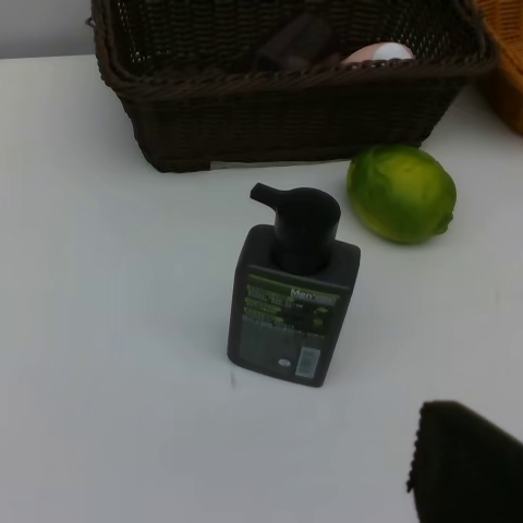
Prompt: If a detector's box slid from the dark bottle at (296, 275) onto the lime by mistake, did it slide left or right?
Response: right

Prompt: In which direction, rightward or leftward from the camera, would a sideways sweep of the lime bring it into contact with the dark bottle at (296, 275)?
Response: leftward

Prompt: Ranking the objects by how close they appear to the image's bottom edge, closest first, does the lime rank above the dark bottle at (296, 275)?
Response: no

Prompt: Scanning this photo from top to bottom, which do you reach first, the lime or the dark bottle at (296, 275)?
Response: the lime

